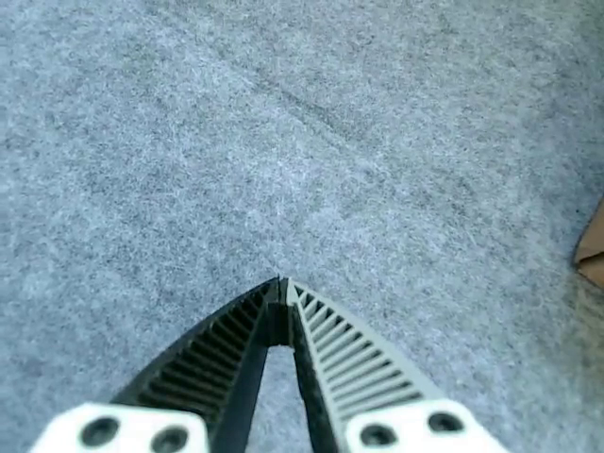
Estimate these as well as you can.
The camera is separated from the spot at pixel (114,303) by 13.8cm.
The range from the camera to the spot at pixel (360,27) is 19.2cm.
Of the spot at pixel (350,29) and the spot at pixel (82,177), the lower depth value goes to the spot at pixel (82,177).
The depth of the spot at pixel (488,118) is 18.5cm.
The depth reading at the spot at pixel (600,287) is 16.5cm.
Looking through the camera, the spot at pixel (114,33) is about 17.2cm away.
